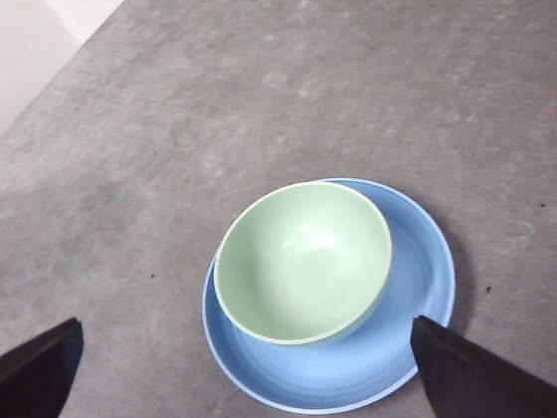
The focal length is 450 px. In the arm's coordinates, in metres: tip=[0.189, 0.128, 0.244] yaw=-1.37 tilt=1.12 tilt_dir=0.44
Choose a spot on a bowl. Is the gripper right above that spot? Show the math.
Bowl: pixel (303, 262)
Going straight down, the gripper lands: below the picture
Error right in the picture ≈ -0.045 m
Error up in the picture ≈ 0.167 m
Picture right, in the arm's axes = (cos(yaw), sin(yaw)) = (cos(-1.37), sin(-1.37)) = (0.199, -0.980)
Picture up, in the arm's axes = (-sin(yaw), cos(yaw)) = (0.980, 0.199)
Move = error right * picture right + error up * picture up = -0.045 * (0.199, -0.980) + 0.167 * (0.980, 0.199) = (0.155, 0.077) m
Goal = tip + move = (0.189, 0.128) + (0.155, 0.077) = (0.344, 0.205) m
Length of the move = sqrt(0.155^2 + 0.077^2) = 0.173 m
Lined up (within 0.02 m)? 0.173 >= 0.02, so no
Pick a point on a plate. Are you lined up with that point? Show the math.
Plate: pixel (423, 286)
Going straight down, the gripper lands: below the picture
Error right in the picture ≈ 0.044 m
Error up in the picture ≈ 0.124 m
Picture right, in the arm's axes = (cos(yaw), sin(yaw)) = (cos(-1.37), sin(-1.37)) = (0.199, -0.980)
Picture up, in the arm's axes = (-sin(yaw), cos(yaw)) = (0.980, 0.199)
Move = error right * picture right + error up * picture up = 0.044 * (0.199, -0.980) + 0.124 * (0.980, 0.199) = (0.130, -0.018) m
Goal = tip + move = (0.189, 0.128) + (0.130, -0.018) = (0.319, 0.110) m
Length of the move = sqrt(0.130^2 + (-0.018)^2) = 0.131 m
Lined up (within 0.02 m)? 0.131 >= 0.02, so no
